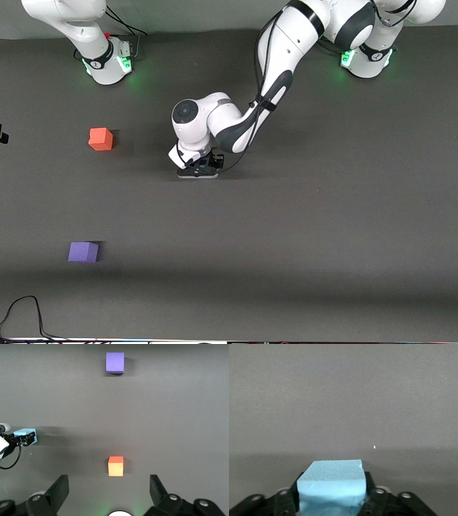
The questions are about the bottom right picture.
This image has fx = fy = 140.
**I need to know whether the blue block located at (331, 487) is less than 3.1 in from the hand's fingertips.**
yes

